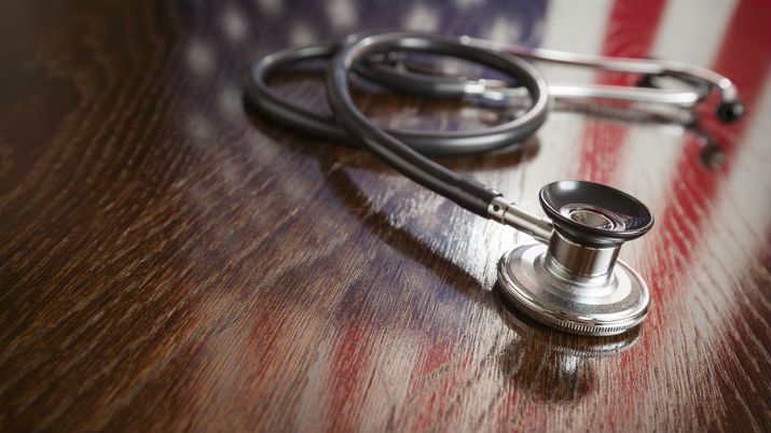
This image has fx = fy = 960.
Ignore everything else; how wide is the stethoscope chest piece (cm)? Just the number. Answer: 5
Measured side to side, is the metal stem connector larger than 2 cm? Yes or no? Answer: no
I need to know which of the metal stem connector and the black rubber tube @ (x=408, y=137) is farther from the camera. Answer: black rubber tube
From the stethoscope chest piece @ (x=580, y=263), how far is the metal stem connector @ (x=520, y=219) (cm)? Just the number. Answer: 3
